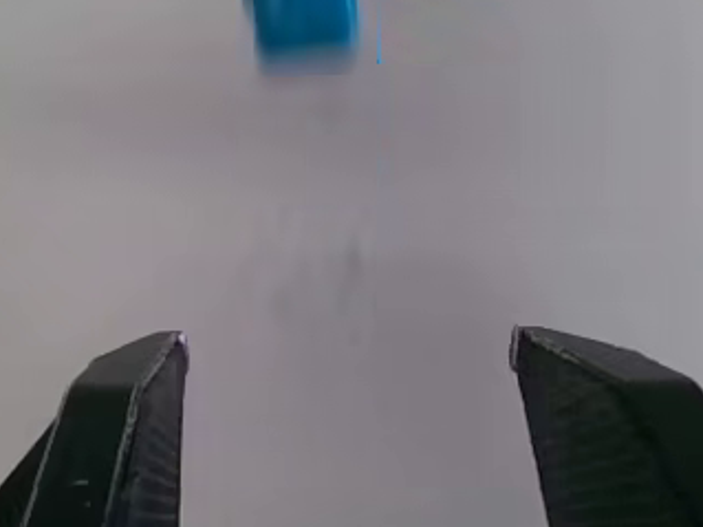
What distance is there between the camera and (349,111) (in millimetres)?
178

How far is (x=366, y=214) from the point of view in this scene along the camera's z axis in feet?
0.563

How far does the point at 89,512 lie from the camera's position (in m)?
0.064

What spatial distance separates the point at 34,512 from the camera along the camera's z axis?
6.4 centimetres
